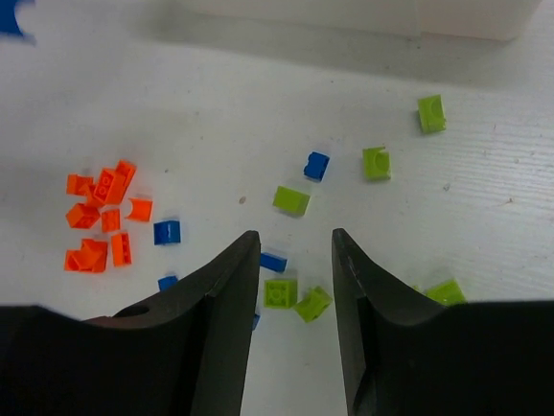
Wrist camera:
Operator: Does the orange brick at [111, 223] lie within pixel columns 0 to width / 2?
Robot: yes
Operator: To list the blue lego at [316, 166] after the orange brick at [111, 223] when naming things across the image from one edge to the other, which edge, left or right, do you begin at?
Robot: left
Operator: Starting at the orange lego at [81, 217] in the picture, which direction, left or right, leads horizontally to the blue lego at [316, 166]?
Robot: right
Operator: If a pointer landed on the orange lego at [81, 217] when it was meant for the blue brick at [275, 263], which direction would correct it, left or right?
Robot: right
